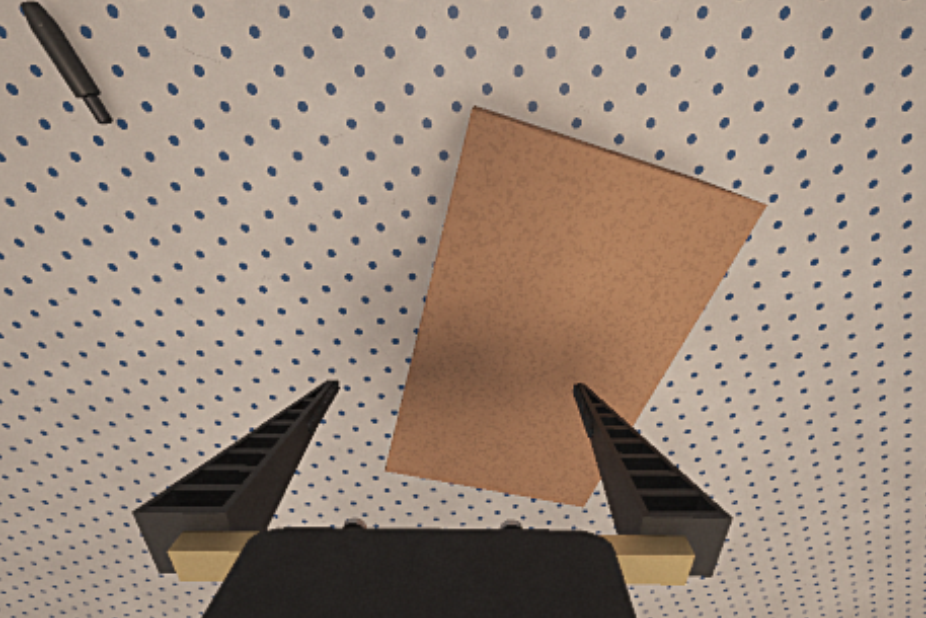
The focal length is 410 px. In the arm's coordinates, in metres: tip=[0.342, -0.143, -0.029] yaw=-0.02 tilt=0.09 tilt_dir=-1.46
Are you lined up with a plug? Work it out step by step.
Plug: pixel (65, 59)
Where the gripper would land: (459, 360)
Gap right in the picture ~ -0.156 m
Gap up in the picture ~ 0.111 m
Picture right, in the arm's axes = (cos(yaw), sin(yaw)) = (cos(-0.02), sin(-0.02)) = (1.000, -0.020)
Picture up, in the arm's axes = (-sin(yaw), cos(yaw)) = (0.020, 1.000)
Move = gap right * picture right + gap up * picture up = -0.156 * (1.000, -0.020) + 0.111 * (0.020, 1.000) = (-0.154, 0.114) m
Goal = tip + move = (0.342, -0.143) + (-0.154, 0.114) = (0.188, -0.029) m
Length of the move = sqrt((-0.154)**2 + 0.114**2) = 0.192 m
Lined up (within 0.02 m)? 0.192 >= 0.02, so no
